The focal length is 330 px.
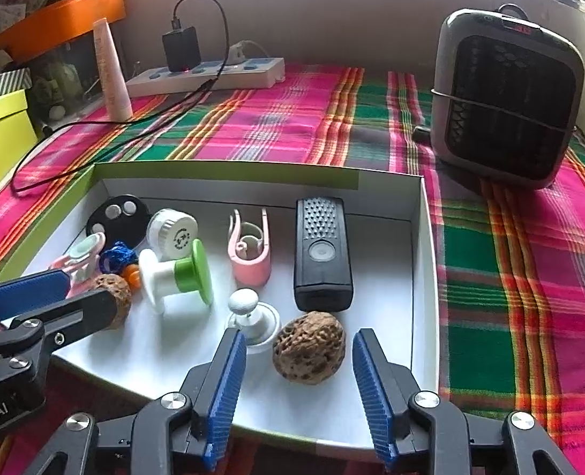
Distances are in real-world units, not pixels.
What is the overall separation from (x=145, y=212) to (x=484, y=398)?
222mm

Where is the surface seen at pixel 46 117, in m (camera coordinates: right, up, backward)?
(-0.451, 0.229, -0.454)

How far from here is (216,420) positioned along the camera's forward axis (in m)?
0.072

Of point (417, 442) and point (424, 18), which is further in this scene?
point (424, 18)

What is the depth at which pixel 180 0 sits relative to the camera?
46.9 centimetres

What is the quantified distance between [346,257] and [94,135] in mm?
382

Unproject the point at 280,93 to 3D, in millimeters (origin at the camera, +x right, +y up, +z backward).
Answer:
(-15, 179, -382)

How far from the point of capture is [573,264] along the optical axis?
0.167 meters

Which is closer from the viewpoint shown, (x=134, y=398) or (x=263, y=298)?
(x=134, y=398)

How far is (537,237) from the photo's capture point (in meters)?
0.187

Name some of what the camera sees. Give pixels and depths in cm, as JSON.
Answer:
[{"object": "grey heater", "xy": [508, 96], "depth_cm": 18.1}, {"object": "black remote", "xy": [323, 251], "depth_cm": 15.7}]

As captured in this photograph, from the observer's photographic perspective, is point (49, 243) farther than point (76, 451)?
Yes

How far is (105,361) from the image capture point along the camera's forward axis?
0.143m

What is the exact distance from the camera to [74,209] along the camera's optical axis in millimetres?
207

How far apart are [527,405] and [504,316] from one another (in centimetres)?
5.2

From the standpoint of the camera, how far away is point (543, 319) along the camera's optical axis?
0.142 m

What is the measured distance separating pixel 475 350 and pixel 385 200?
3.96 inches

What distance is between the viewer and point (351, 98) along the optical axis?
1.184ft
